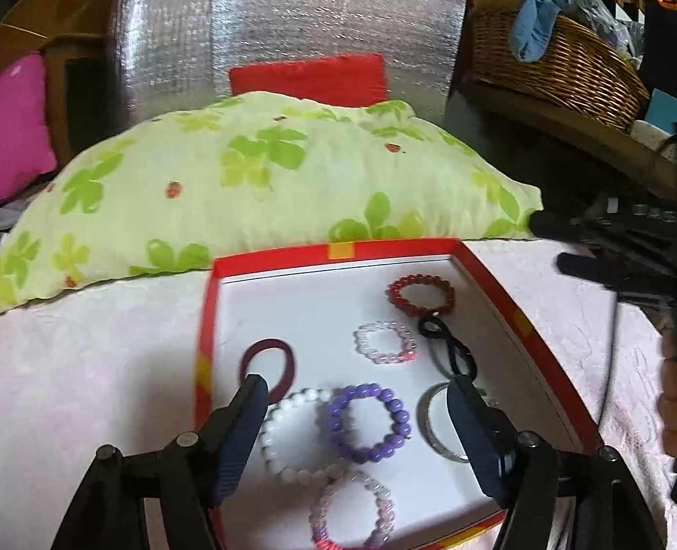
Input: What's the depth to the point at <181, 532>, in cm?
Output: 3.8
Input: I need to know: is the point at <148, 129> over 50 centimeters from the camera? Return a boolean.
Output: False
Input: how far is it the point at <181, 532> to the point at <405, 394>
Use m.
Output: 0.183
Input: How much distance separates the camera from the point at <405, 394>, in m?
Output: 0.198
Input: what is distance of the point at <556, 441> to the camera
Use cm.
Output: 16.2
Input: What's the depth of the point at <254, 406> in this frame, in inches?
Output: 3.7
